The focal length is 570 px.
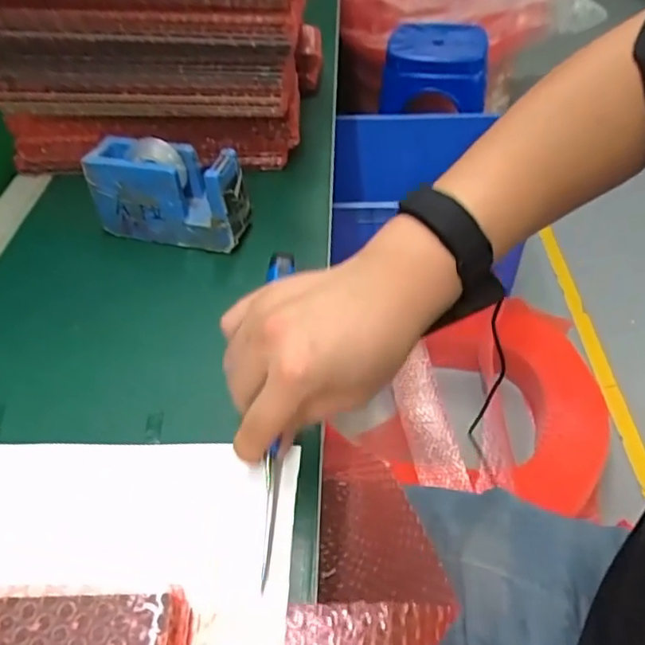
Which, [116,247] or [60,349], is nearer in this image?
[60,349]

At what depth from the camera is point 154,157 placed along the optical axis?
0.491m

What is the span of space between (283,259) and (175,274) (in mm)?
150

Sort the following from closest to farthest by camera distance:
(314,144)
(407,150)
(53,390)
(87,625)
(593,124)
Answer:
(87,625)
(593,124)
(53,390)
(314,144)
(407,150)

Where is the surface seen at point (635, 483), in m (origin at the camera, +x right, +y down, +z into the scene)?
(0.621, 0.320, 1.131)

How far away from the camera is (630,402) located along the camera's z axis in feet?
3.312

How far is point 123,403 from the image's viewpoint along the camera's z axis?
0.398 metres

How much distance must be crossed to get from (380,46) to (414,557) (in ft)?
5.632

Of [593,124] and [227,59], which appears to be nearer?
[593,124]

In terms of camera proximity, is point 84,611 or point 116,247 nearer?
point 84,611

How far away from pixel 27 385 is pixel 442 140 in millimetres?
1318

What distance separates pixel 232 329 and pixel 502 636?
0.287 metres

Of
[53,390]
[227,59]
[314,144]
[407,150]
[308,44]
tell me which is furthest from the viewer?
[407,150]

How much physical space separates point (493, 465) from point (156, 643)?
0.839 metres

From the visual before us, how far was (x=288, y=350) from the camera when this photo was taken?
0.964ft

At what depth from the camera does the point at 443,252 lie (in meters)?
0.317

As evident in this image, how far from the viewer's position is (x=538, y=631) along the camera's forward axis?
0.390m

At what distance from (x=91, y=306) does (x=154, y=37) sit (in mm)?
248

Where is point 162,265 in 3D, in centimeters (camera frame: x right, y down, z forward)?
(-14.1, -5.0, 50.3)

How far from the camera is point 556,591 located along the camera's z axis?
0.403m

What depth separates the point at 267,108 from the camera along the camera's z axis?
542 mm

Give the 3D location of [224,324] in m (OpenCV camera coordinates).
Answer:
(-0.059, 0.001, 0.342)

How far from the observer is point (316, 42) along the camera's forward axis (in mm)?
737
